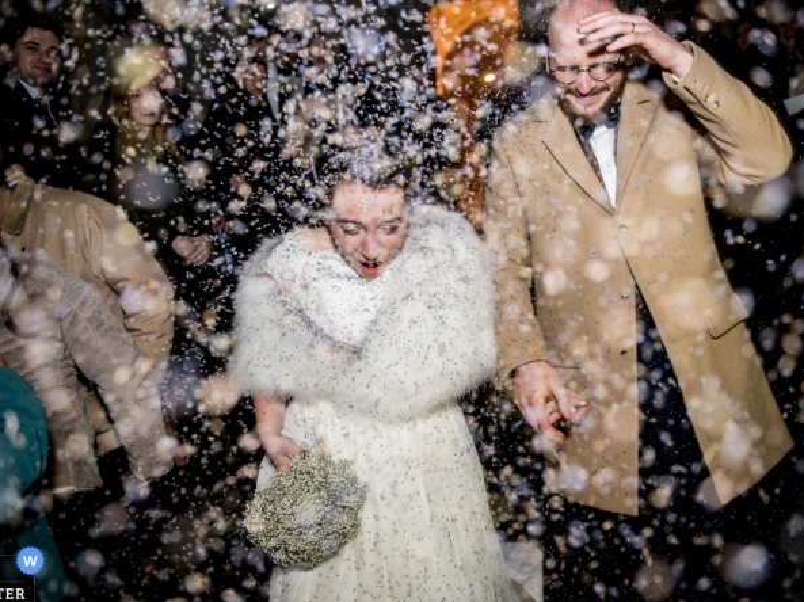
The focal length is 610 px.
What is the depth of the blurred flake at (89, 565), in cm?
271.5
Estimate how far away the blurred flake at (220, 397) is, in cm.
319.7
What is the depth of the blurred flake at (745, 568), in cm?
238.7
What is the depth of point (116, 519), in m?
2.83
